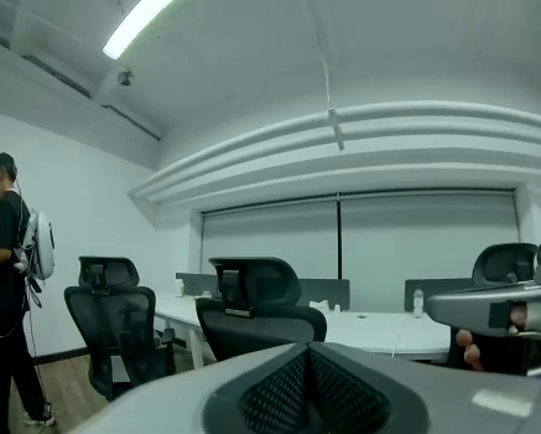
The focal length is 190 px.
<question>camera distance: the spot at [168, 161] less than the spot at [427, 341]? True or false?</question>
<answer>False</answer>
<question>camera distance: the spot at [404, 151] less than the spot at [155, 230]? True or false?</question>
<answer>True</answer>
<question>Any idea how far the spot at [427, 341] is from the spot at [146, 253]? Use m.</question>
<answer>3.01 m</answer>
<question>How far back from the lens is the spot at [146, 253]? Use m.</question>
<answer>2.34 m</answer>
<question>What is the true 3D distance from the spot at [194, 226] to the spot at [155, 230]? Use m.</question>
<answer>0.77 m</answer>
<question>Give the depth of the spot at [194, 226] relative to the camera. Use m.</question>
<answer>2.30 m</answer>
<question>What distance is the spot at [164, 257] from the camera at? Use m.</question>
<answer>2.33 m</answer>
